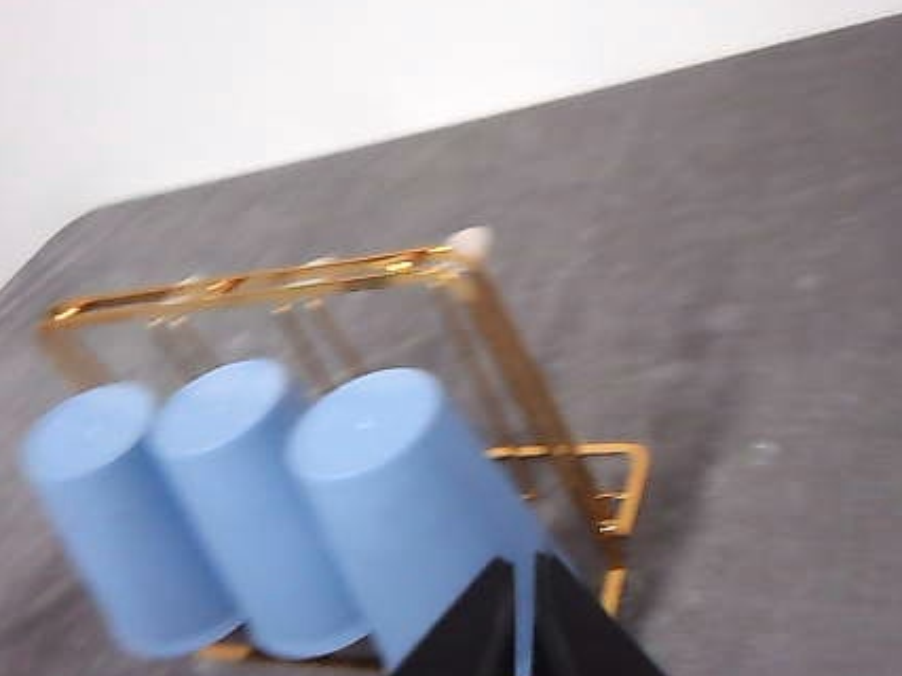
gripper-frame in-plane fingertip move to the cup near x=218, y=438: Left 11.1 cm; down 8.1 cm.
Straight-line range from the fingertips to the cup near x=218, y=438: 25.3 cm.
